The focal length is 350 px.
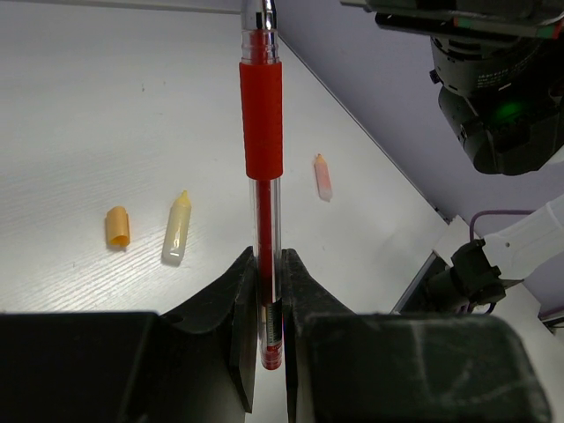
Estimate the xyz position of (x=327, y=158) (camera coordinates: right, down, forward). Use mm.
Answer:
(84, -114, 677)

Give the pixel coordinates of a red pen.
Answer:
(262,132)

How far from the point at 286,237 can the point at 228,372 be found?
438mm

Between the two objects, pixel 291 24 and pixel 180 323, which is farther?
pixel 291 24

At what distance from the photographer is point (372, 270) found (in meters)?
0.57

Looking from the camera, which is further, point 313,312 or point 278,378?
point 278,378

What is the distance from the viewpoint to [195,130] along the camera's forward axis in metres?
0.53

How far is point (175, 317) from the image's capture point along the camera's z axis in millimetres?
74

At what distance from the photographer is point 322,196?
60.4cm

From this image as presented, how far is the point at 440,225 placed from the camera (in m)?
0.76

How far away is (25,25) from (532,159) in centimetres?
62.7

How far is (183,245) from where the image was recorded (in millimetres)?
414

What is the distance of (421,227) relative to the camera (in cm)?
71.7

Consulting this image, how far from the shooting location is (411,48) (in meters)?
0.75

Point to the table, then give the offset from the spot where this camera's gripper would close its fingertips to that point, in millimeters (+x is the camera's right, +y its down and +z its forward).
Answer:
(88,106), offset (-257, -164, 309)

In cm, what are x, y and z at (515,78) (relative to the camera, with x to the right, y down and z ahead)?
(13.3, -7.9, 19.6)

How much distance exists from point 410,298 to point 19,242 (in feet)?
1.75

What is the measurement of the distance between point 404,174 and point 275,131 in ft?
2.54
